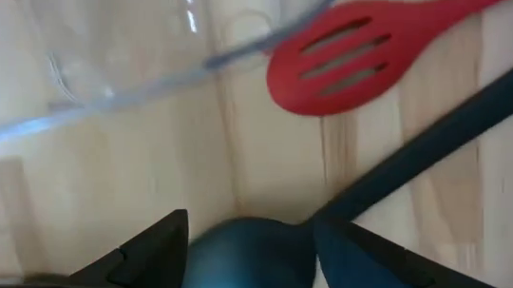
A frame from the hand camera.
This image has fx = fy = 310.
The lateral shift required before the jaws line up with the red slotted spoon at (346, 66) is 2 inches to the right.
Along the gripper's pointing direction, the red slotted spoon at (346, 66) lies ahead of the fingertips by 3 inches.
Right now, the black ladle at (244, 275) is 3 inches from the gripper tips.
